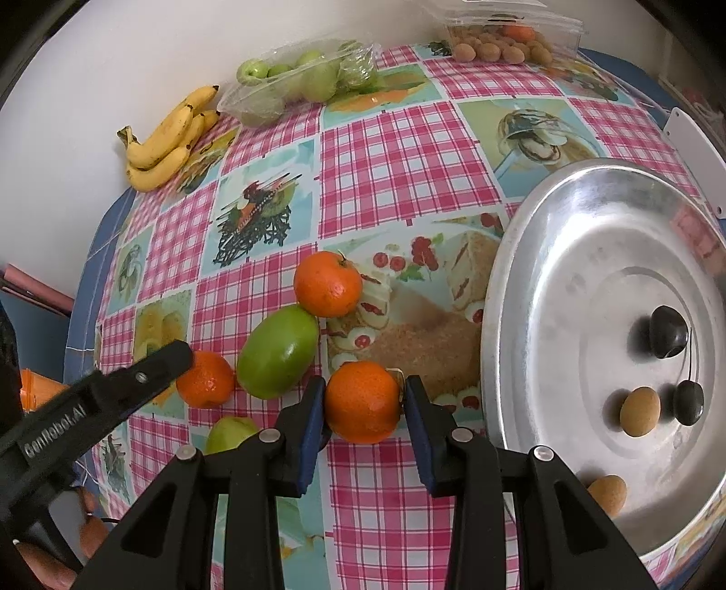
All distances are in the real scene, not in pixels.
(1) Judging from the image, how far is the spot at (156,145) from the spot at (341,434)? Use a full sentence.
Solution: The straight-line distance between the spot at (156,145) and the spot at (341,434) is 17.5 in.
(2) Judging from the image, how far is the spot at (397,81) from the spot at (551,430)? Use a full sentence.
Solution: The direct distance between the spot at (397,81) and the spot at (551,430) works out to 12.8 in.
(3) How far off is the spot at (341,434) from whoever took this picture? Use a full sentence.
Solution: The estimated depth of the spot at (341,434) from the camera is 4.2 in.
(4) What depth would a depth sensor at the camera report for the spot at (551,430)? Use a full sentence.
Solution: From the viewpoint of this photo, the spot at (551,430) is 4.1 in away.
(5) What's the depth to the spot at (156,145)? Use a full sentence.
Solution: Looking through the camera, the spot at (156,145) is about 10.5 in away.
(6) Give me the range from the camera to the spot at (508,240). Use a full sentence.
Solution: The distance from the camera to the spot at (508,240) is 4.2 in.
(7) Camera-to-spot at (517,339) range? Use a full sentence.
Solution: The distance between the lens and the spot at (517,339) is 4.5 in.
(8) Is the separation between the spot at (365,145) and the camera under 12 in? Return a boolean.
Solution: True
